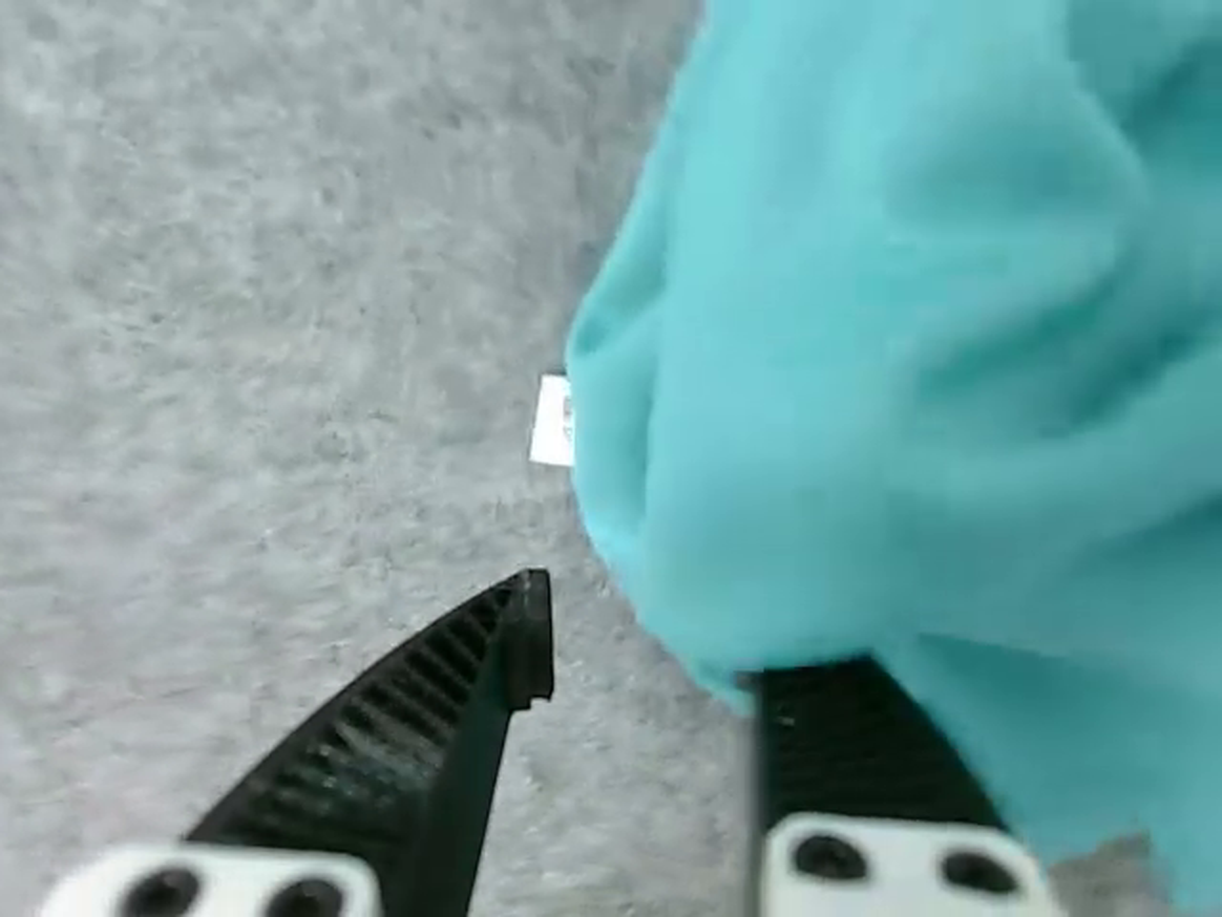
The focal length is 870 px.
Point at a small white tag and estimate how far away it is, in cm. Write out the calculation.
Pixel: (554, 421)
Endpoints: (551, 375), (551, 465)
Size in pixels = 465 - 375 = 90 px
Actual size ≈ 1.6 cm
Distance from the camera = focal length · actual size / size in pixels = 870 · 1.6 / 90 = 15.5 cm
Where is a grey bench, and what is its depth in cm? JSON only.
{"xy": [230, 287], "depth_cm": 14.1}
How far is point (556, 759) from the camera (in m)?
0.175
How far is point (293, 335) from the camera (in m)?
0.143
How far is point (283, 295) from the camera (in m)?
0.141
